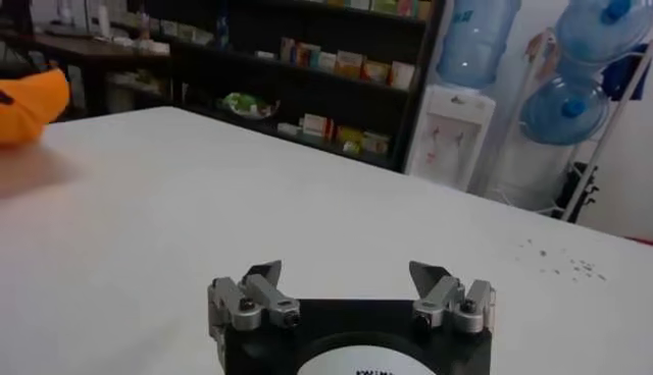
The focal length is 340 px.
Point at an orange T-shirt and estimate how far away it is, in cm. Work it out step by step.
Position in the image: (31, 100)
Opposite edges: (34, 73), (34, 141)
Apparent span = 141 − 73 = 68 px
Physical span ≈ 8.3 cm
Depth = focal length × physical span ÷ apparent span = 340 × 8.3 ÷ 68 = 41.5 cm
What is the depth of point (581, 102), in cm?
119.8
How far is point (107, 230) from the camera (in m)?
0.371
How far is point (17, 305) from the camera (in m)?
0.269
